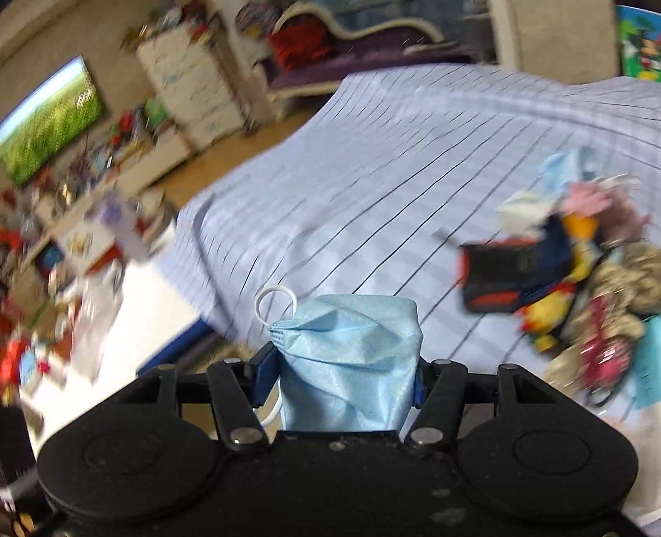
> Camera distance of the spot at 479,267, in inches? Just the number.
9.5
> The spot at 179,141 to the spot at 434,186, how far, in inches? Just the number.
100.2
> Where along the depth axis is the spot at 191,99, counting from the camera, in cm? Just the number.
216.6
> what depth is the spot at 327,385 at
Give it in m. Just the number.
0.108
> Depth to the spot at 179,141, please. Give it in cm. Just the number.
219.4
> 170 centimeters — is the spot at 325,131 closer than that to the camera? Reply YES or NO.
YES
